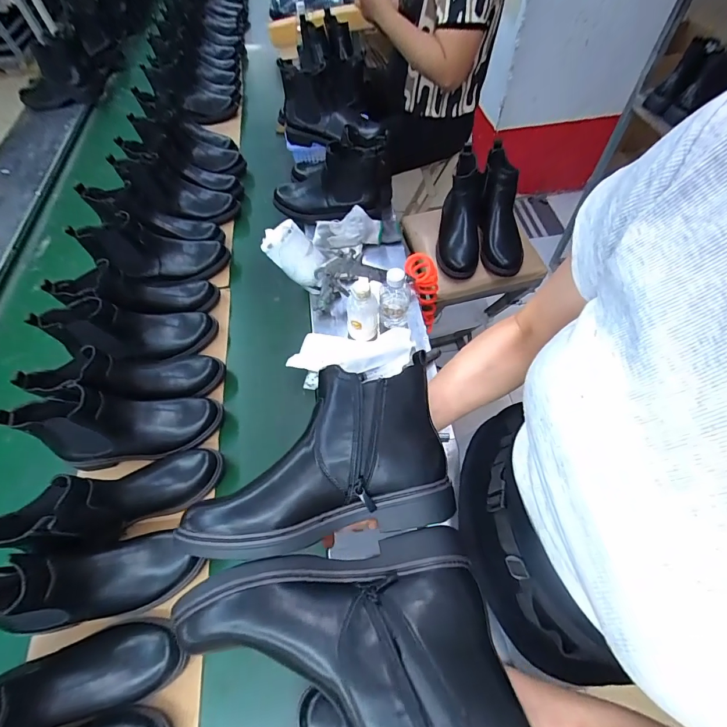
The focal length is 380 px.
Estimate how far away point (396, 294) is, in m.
0.697
